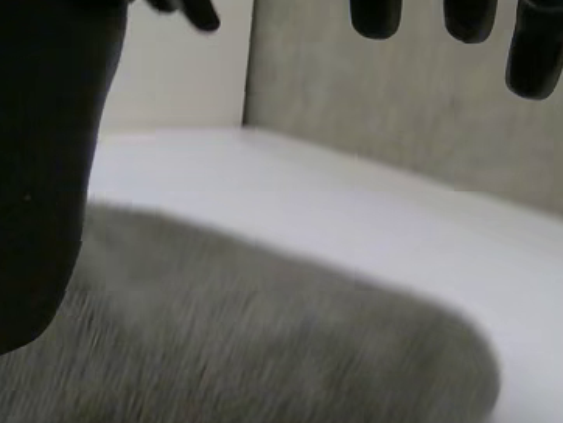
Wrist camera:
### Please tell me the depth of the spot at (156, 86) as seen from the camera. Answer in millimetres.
The camera is 870 millimetres from the spot at (156, 86).

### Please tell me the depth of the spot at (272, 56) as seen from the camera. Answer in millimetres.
The camera is 951 millimetres from the spot at (272, 56).

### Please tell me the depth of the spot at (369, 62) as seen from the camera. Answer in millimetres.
The camera is 825 millimetres from the spot at (369, 62).

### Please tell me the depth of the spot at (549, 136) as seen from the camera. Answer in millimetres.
The camera is 662 millimetres from the spot at (549, 136).

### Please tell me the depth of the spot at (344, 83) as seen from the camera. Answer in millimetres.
The camera is 859 millimetres from the spot at (344, 83).

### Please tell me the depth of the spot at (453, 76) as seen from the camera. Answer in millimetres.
The camera is 739 millimetres from the spot at (453, 76).

